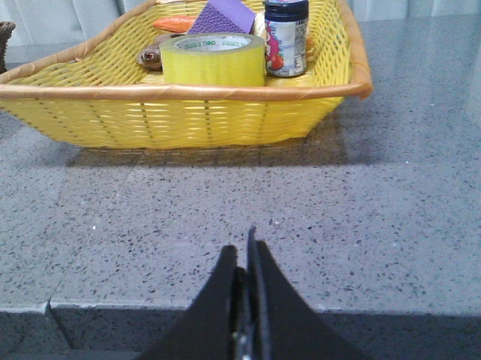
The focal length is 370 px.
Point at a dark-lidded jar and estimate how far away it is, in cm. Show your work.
Position in the image: (286, 16)
Endpoints: (267, 38), (305, 38)
Apparent span = 305 - 267 = 38 px
Actual span ~ 4.2 cm
Distance = focal length * actual span / apparent span = 370 * 4.2 / 38 = 40.9 cm
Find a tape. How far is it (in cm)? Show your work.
Position in the image: (222, 58)
Endpoints: (161, 59), (264, 59)
Apparent span = 264 - 161 = 103 px
Actual span ~ 10.4 cm
Distance = focal length * actual span / apparent span = 370 * 10.4 / 103 = 37.4 cm
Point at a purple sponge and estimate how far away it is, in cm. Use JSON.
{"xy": [222, 15], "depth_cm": 43.7}
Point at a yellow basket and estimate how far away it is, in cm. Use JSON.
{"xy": [87, 95], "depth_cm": 26.1}
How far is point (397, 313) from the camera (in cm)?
17.1
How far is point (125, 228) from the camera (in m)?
0.234
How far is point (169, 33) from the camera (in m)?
0.545
